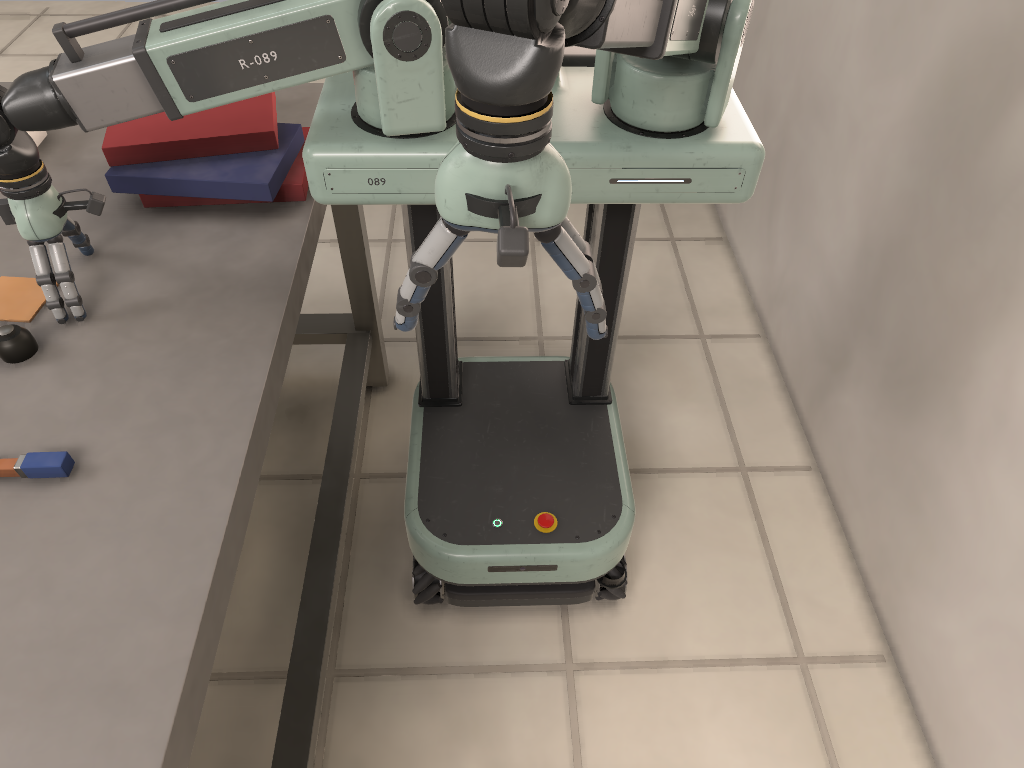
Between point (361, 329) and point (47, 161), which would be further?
point (361, 329)

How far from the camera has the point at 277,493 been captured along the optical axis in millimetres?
1791

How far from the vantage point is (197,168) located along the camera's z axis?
3.700ft

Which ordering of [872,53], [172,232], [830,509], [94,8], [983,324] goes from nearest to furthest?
1. [172,232]
2. [983,324]
3. [872,53]
4. [830,509]
5. [94,8]

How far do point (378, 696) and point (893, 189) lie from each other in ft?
4.96

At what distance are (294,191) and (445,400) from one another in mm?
627

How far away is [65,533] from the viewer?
0.76 m

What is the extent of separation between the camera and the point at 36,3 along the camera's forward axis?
3.88m

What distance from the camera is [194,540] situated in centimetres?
75.8

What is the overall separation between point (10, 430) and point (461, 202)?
711 mm

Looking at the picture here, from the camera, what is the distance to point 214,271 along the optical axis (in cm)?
106.0

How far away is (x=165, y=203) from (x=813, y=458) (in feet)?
5.33

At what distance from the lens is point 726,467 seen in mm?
1866

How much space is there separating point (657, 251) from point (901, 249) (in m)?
1.06

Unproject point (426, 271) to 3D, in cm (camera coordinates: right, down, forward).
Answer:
(-6.1, -8.1, 51.2)

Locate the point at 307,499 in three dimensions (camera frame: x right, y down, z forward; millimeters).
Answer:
(-510, 288, 1781)

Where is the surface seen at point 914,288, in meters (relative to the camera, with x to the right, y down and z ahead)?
(0.814, -0.193, 1.444)

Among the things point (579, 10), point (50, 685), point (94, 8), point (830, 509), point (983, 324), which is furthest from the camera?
point (94, 8)

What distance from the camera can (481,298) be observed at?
7.569 feet

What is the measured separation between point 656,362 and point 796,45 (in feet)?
3.13

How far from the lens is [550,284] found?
2.36 meters

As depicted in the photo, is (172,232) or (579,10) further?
(172,232)

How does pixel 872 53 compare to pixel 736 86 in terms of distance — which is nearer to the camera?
pixel 872 53
